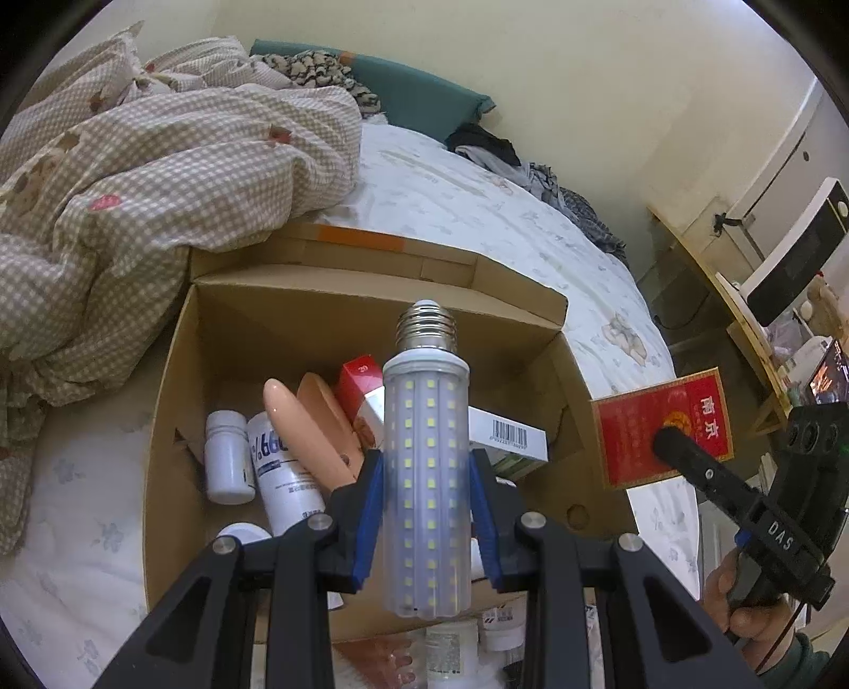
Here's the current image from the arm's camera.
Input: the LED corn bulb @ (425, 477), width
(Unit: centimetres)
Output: ~3.0cm.
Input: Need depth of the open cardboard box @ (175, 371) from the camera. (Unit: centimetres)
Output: ~13.0cm.
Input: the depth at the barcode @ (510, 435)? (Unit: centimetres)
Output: ~23.5cm.
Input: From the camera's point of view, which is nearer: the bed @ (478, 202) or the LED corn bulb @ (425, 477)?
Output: The LED corn bulb.
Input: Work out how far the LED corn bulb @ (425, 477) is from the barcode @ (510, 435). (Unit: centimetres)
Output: ~14.7cm.
